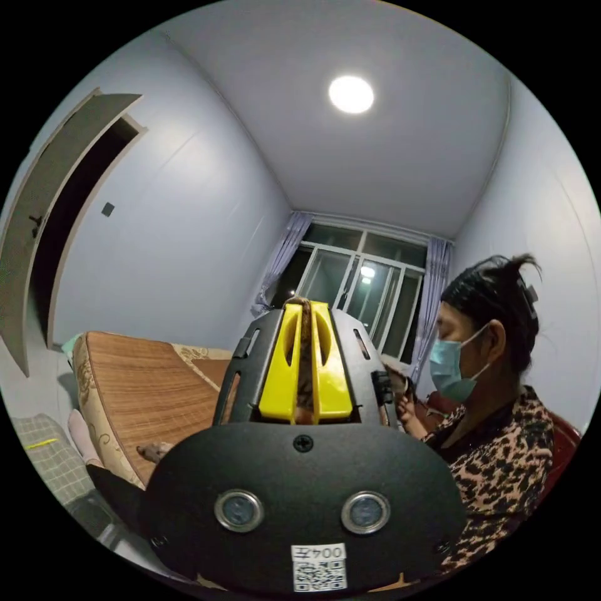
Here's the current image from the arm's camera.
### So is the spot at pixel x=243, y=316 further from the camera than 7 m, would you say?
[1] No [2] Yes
1

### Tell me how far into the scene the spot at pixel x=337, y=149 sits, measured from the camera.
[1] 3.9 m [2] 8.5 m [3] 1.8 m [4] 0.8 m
3

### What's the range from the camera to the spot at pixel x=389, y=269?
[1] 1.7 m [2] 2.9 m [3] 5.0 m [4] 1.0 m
2

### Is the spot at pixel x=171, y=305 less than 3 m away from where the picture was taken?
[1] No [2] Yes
2

